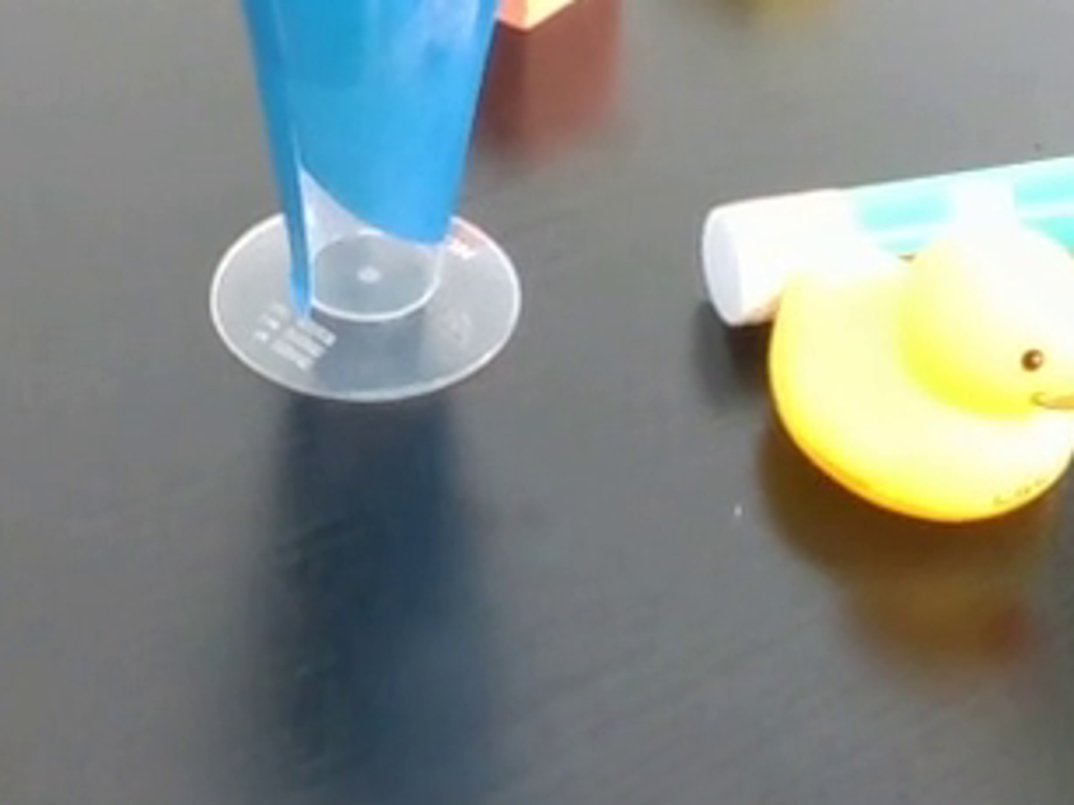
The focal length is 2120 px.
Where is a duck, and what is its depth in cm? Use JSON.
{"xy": [932, 379], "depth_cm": 30.8}
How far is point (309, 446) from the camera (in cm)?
32.3
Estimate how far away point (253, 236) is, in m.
0.361
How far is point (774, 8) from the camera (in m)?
0.446
